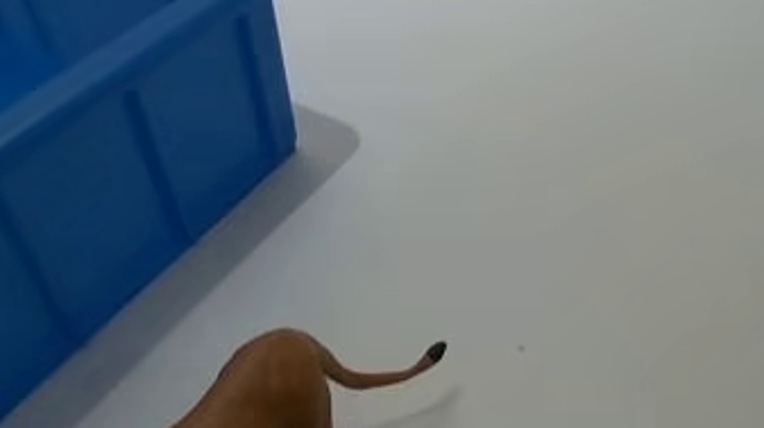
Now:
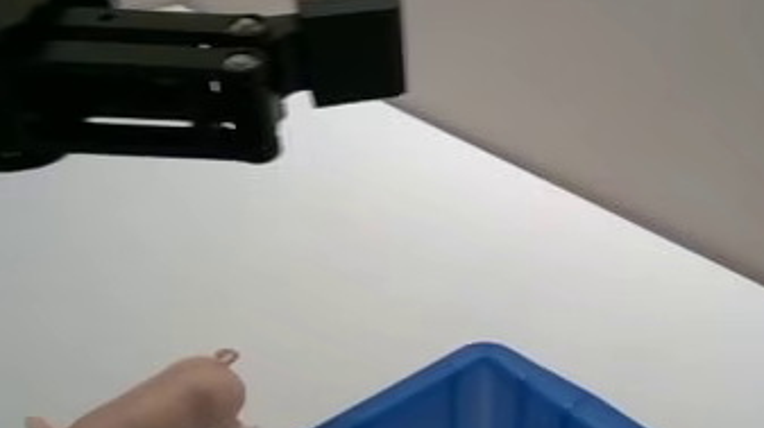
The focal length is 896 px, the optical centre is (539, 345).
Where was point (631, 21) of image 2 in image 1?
out of view
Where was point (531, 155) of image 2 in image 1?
out of view
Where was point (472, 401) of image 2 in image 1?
out of view
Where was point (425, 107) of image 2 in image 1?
out of view
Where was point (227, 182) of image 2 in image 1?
out of view
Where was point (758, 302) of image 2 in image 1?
out of view
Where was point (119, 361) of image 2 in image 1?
out of view
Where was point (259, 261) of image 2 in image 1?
out of view
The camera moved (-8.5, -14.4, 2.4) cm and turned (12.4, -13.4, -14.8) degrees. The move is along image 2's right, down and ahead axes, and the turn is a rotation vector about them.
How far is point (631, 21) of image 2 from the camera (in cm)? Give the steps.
In image 1: out of view, so can't triangulate
Depth ≈ 54.3 cm
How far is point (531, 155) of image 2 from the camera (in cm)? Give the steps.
In image 1: out of view, so can't triangulate
Depth ≈ 64.6 cm
